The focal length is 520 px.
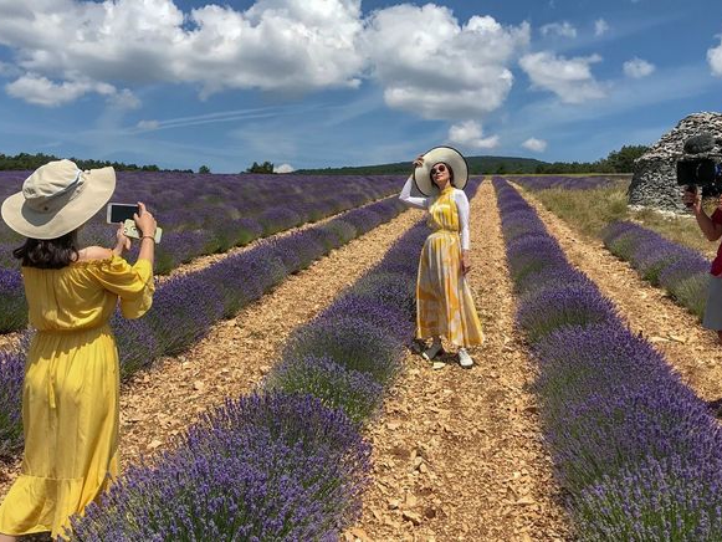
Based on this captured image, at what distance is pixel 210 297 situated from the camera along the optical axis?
211 inches

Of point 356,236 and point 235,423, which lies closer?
point 235,423

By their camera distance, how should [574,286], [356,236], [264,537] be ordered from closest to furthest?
[264,537], [574,286], [356,236]

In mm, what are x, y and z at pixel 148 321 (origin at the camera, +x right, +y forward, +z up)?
(-1708, 4338, -406)

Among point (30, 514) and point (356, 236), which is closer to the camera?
point (30, 514)

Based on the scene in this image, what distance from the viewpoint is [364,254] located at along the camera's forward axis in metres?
10.0

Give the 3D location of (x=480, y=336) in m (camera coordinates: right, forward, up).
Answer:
(1.01, 4.39, -0.55)

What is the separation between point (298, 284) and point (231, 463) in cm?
581

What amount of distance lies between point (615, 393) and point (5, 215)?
2.84m

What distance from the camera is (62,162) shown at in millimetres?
1995

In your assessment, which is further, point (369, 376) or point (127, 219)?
point (369, 376)

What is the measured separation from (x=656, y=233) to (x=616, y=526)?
1029 centimetres

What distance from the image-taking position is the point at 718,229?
10.6ft

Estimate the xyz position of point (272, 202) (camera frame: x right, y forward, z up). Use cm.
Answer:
(-279, 1694, 220)

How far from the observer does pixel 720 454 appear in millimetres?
2028

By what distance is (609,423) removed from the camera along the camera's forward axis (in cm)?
244

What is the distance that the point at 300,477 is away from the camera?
6.81 feet

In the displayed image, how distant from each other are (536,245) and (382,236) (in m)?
5.03

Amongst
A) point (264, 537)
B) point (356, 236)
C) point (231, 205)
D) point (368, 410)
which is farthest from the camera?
point (231, 205)

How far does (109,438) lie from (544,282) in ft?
15.7

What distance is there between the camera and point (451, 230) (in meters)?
4.31

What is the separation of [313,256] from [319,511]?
23.3 feet

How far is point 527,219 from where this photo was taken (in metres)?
12.3
